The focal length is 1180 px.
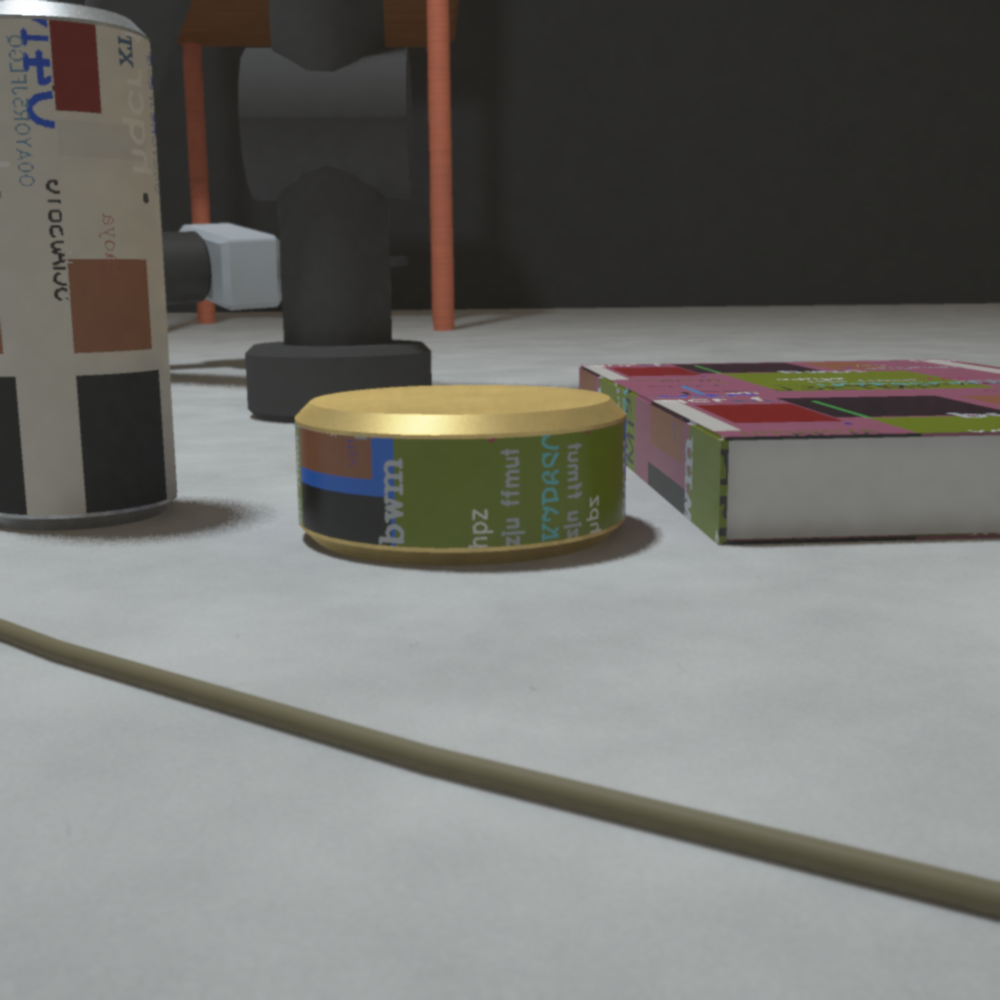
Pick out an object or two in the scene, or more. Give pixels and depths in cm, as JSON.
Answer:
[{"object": "book", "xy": [815, 446], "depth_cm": 28.9}]

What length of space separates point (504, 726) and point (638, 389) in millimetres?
251

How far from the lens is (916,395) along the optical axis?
0.379 m

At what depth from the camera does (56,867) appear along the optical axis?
13.3 centimetres

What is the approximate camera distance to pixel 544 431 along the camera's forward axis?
0.268 meters

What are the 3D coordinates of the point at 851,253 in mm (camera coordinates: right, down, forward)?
(800, -561, 2676)

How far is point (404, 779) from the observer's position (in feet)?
0.511

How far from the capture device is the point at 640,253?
2.648 metres

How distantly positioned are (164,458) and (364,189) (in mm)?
258

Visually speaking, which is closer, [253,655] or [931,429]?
[253,655]

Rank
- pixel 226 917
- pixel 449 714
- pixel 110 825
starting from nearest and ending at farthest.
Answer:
1. pixel 226 917
2. pixel 110 825
3. pixel 449 714

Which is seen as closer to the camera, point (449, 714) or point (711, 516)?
point (449, 714)

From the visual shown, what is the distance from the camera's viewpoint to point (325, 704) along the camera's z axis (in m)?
0.184

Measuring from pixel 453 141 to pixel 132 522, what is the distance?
2.390 metres

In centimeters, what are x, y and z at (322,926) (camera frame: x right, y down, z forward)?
(-1.8, 4.4, 12.1)

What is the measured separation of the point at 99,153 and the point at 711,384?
0.223 metres

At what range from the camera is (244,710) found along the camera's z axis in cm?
17.7

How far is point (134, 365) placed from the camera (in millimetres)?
315
